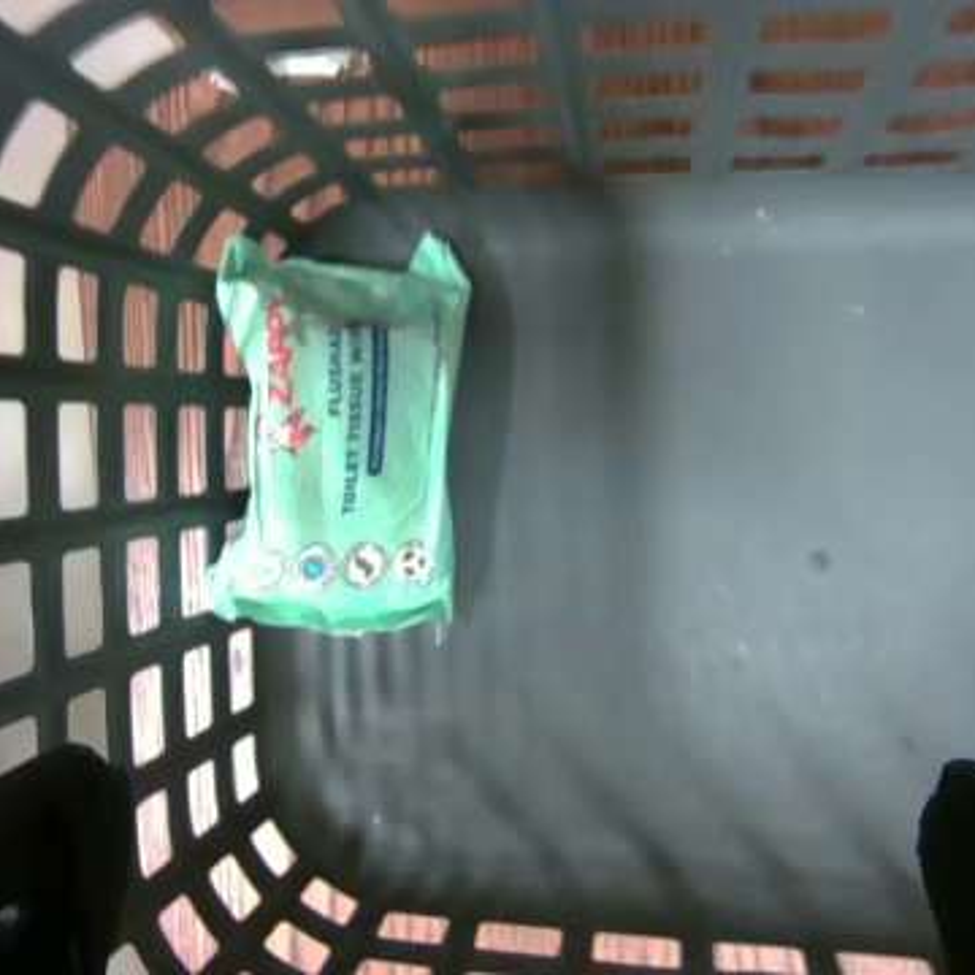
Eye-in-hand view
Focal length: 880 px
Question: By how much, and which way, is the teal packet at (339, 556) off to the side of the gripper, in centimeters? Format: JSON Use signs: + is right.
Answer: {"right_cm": -5.1}

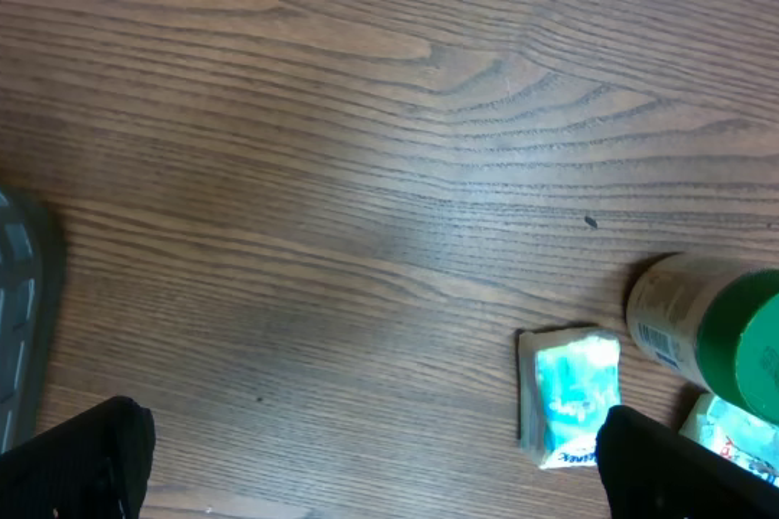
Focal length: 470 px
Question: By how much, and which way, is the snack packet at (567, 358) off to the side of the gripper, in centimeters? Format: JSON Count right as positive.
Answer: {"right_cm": 10.5}

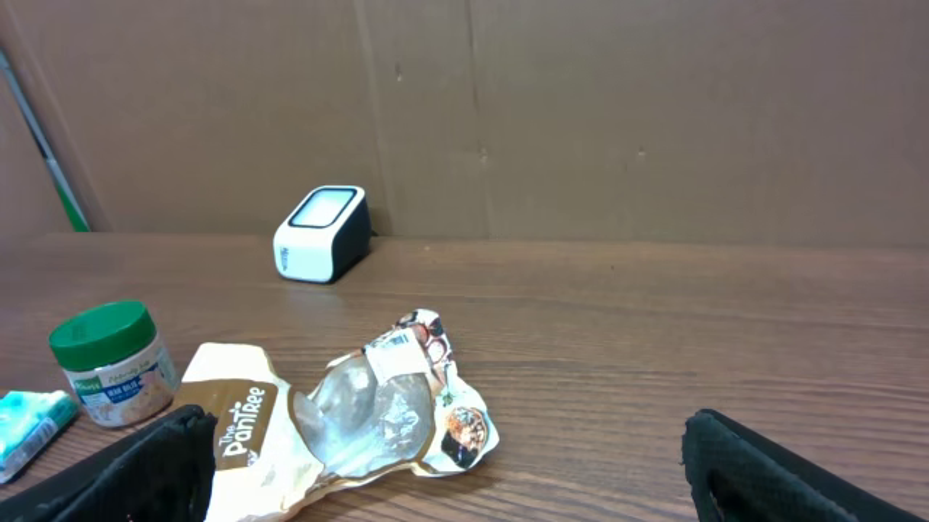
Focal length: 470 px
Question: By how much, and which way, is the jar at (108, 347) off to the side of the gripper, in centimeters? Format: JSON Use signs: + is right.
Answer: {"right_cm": -26.7}

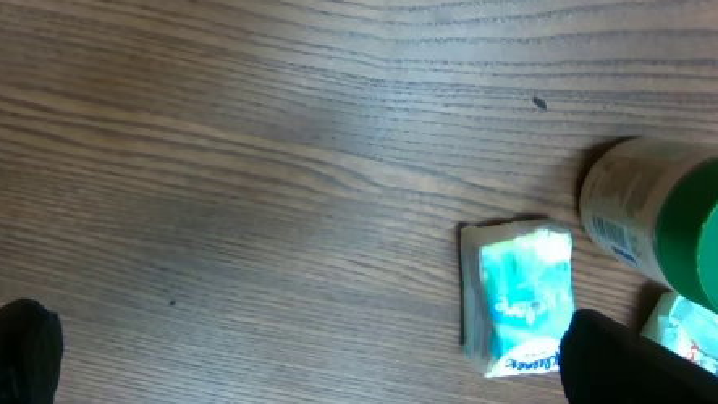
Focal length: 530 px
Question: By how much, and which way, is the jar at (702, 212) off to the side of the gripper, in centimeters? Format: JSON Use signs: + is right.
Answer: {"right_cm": 15.2}

